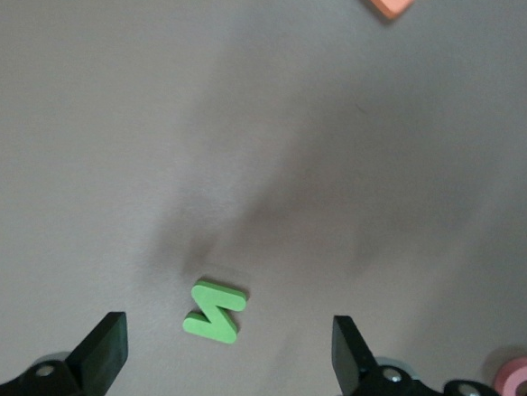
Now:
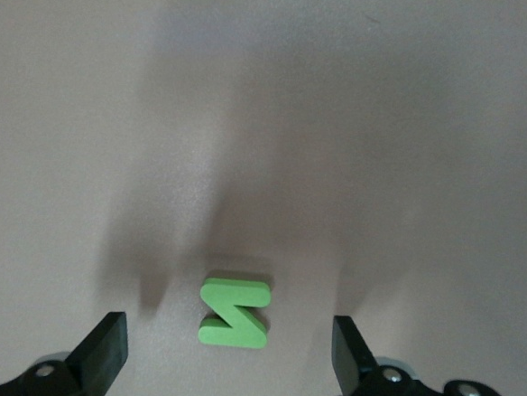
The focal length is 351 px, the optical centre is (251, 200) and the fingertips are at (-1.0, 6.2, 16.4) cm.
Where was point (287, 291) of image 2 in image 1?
[260, 302]
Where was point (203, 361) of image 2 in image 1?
[182, 346]
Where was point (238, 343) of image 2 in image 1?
[213, 336]
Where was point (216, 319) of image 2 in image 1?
[199, 314]
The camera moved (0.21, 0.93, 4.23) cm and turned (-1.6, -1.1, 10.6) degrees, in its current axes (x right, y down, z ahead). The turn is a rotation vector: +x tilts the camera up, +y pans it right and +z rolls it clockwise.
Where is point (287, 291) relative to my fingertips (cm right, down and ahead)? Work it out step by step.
In image 1: (260, 302)
Lens distortion: small
Without the rotation = (260, 302) rotated by (1.6, 1.1, -10.6) degrees = (284, 288)
Disparity in x = 284 - 287 = -3 px, too small to triangulate
Depth ≈ 16.3 cm
Right of the camera = (x - centre x) * depth / focal length = (287 - 251) * 16.3 / 351 = 1.7 cm
Down from the camera = (y - centre y) * depth / focal length = (291 - 200) * 16.3 / 351 = 4.2 cm
From the fingertips = (right, down, depth) - fingertips = (1.7, 4.2, 16.3) - (-1.0, 6.2, 16.4) = (2.7, -2.0, -0.1) cm
Would closing now pinch that exact spot? no
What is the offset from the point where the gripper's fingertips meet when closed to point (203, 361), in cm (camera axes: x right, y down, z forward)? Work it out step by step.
In image 1: (182, 346)
Lens distortion: small
Without the rotation = (182, 346) rotated by (1.6, 1.1, -10.6) degrees = (216, 344)
Disparity in y = 344 - 361 = -17 px
Pixels from centre = 344 - 200 = 144 px
Depth = (focal length * move down - pixels from centre * move ahead) / disparity = (351 * 0.93 - 144 * 4.23) / (-17) = (326.43 - 609.12) / (-17) = -282.69 / (-17) = 16.6 cm
Right of the camera = (x - centre x) * depth / focal length = (203 - 251) * 16.6 / 351 = -2.3 cm
Down from the camera = (y - centre y) * depth / focal length = (361 - 200) * 16.6 / 351 = 7.6 cm
From the fingertips = (right, down, depth) - fingertips = (-2.3, 7.6, 16.6) - (-1.0, 6.2, 16.4) = (-1.3, 1.4, 0.2) cm
Would closing now pinch that exact spot? maybe
